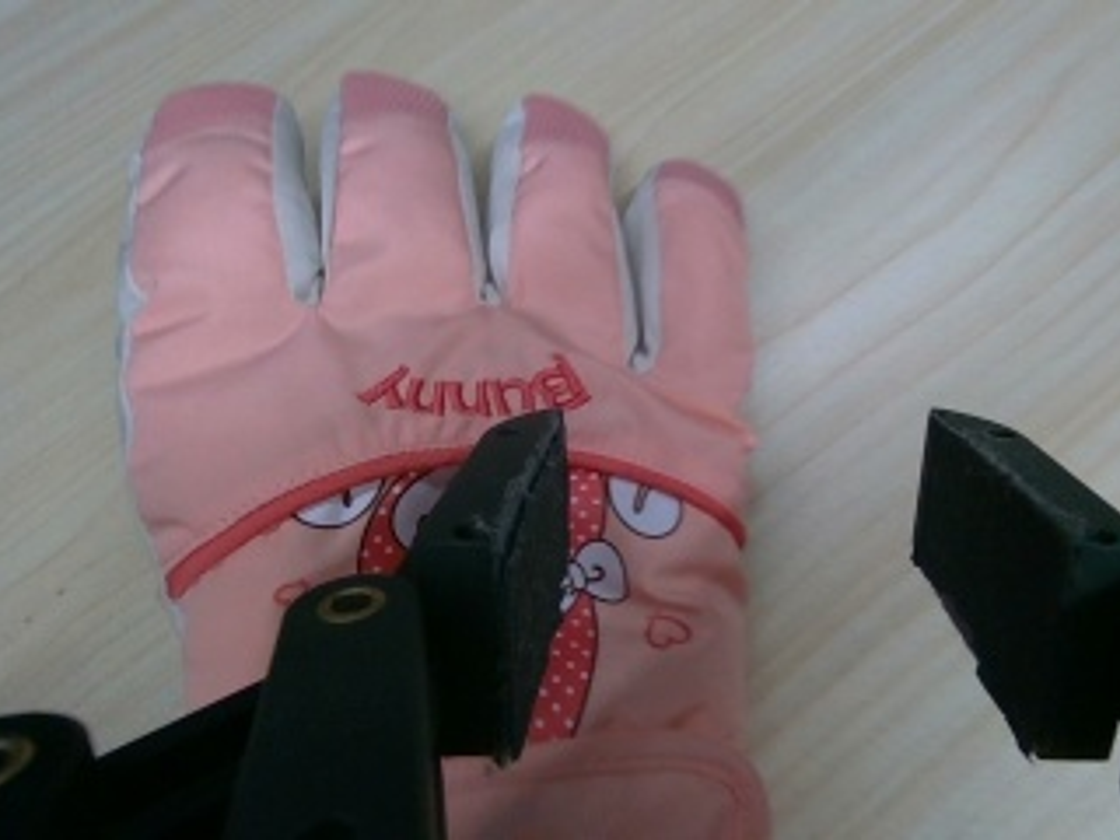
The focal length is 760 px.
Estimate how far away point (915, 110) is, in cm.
17.5
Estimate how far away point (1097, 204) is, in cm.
16.4
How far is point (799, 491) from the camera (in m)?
0.149
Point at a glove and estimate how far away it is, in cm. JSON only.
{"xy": [330, 355], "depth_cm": 11.7}
